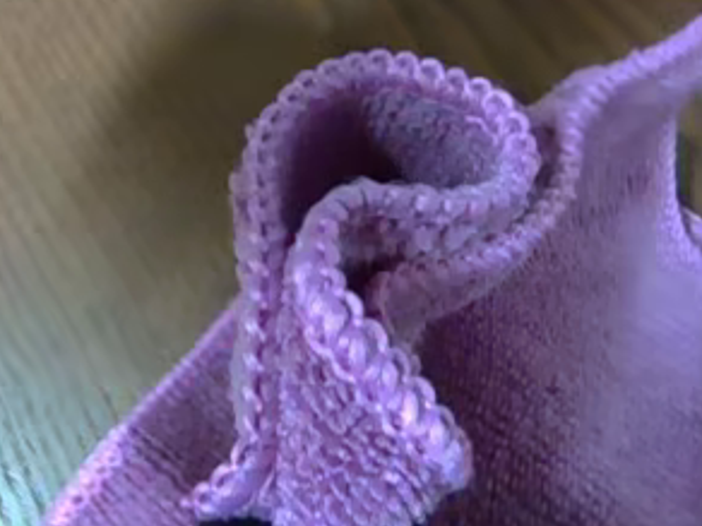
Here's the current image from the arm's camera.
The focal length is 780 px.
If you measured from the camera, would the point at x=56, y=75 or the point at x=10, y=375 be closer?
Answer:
The point at x=10, y=375
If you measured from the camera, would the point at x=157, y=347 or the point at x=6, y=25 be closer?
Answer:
The point at x=157, y=347
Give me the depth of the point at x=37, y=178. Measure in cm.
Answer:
17.9 cm
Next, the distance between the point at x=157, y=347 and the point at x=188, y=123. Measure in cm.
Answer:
5.5 cm
